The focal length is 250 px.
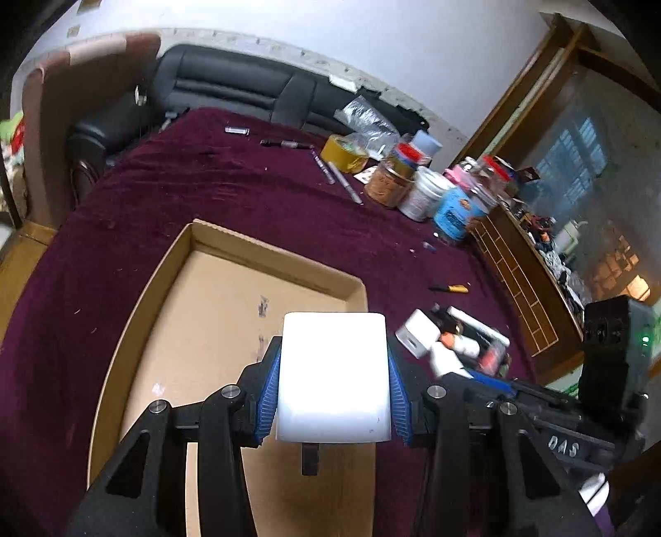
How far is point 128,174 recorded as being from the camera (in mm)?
250

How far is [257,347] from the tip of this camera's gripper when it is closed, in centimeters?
11.3

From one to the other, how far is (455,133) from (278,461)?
2092mm

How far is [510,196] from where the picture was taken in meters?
1.133

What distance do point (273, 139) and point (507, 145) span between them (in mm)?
1435

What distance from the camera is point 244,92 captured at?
1018 millimetres

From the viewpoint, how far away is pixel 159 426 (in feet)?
0.175

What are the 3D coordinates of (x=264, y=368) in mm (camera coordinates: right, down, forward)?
(-25, 33, 88)

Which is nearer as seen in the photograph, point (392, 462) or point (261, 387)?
point (261, 387)

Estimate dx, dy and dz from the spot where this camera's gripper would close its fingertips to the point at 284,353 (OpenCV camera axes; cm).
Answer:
(-1.8, -0.6, -3.5)

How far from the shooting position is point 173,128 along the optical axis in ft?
1.191

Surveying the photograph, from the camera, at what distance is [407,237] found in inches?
18.88

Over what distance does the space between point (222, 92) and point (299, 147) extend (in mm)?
960

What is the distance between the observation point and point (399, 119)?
4.299 ft

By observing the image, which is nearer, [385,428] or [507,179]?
[385,428]

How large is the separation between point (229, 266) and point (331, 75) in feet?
4.905

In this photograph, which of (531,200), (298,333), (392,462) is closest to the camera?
(298,333)

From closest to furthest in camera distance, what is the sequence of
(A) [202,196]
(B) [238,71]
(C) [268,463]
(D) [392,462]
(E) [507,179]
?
(C) [268,463] → (D) [392,462] → (A) [202,196] → (E) [507,179] → (B) [238,71]

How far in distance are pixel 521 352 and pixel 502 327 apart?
0.081m

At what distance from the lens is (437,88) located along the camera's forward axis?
4.112ft

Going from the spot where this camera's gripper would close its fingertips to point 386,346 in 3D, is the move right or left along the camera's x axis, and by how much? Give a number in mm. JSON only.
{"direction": "right", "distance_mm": 23}

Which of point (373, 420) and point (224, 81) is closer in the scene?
point (373, 420)

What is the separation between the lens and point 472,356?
0.327 metres

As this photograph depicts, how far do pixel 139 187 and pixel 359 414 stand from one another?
0.359m

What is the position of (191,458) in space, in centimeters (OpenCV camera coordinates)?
(-10.4, 13.3, 13.2)

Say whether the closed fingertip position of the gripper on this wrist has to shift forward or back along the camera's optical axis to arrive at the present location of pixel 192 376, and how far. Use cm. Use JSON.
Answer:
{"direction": "forward", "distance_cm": 4.4}

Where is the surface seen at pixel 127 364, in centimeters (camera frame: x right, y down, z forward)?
(-15.6, 6.5, 14.0)
